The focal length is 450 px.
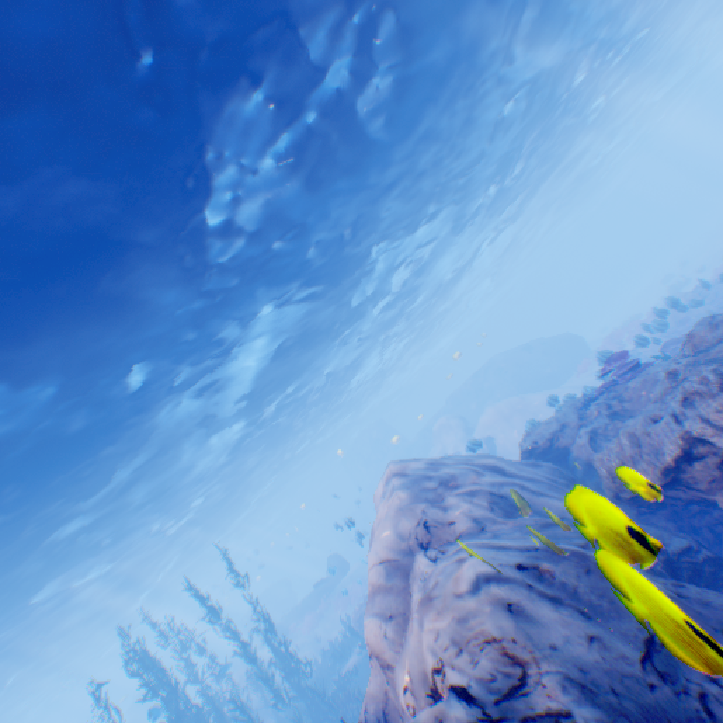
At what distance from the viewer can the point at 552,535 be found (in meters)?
5.86

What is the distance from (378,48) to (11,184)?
27.5 feet

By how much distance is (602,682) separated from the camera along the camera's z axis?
361 cm

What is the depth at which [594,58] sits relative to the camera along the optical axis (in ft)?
72.1

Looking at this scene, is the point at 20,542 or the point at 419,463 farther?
the point at 20,542

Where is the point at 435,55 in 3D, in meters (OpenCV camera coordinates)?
(2.05, -8.51, 12.39)

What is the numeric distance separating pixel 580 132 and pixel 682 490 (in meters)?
31.0

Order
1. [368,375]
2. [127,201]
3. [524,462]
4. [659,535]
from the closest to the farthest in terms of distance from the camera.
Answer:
[659,535] < [127,201] < [524,462] < [368,375]

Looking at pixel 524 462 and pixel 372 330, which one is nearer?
pixel 524 462

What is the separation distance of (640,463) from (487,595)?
152 inches

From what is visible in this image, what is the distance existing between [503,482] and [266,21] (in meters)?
9.45

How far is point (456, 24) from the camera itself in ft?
39.6

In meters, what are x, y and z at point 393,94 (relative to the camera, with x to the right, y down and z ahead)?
(0.87, -7.38, 12.30)

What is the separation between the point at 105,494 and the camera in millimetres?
17915

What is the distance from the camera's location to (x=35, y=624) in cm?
2351

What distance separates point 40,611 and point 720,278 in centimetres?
3480

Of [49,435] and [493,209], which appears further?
[493,209]

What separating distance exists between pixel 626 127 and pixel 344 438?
150 feet

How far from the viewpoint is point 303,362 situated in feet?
78.6

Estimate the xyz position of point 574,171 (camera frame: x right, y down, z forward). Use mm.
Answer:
(18597, -16636, 39756)

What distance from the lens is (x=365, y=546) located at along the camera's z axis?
6254 centimetres

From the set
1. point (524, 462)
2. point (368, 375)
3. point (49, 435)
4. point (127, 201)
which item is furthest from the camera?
point (368, 375)

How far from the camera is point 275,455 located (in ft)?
119
